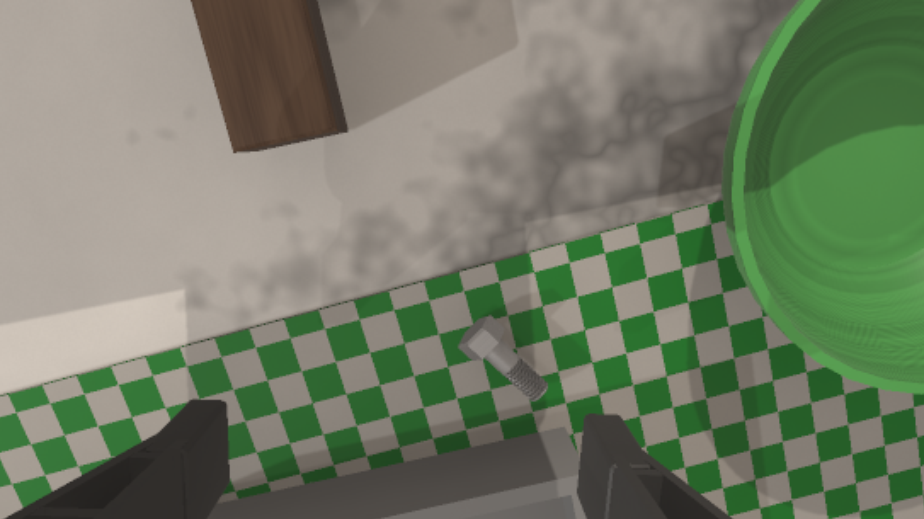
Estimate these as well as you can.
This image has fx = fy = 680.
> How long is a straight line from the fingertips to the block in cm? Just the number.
9.9
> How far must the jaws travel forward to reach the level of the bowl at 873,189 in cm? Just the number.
6.7
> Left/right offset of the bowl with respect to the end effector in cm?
right 14.0
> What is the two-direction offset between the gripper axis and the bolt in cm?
right 2.6; up 0.3
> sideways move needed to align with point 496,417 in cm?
right 2.6
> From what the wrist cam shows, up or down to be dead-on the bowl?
up
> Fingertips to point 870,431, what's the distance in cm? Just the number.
17.2
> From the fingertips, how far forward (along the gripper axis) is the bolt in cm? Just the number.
5.8
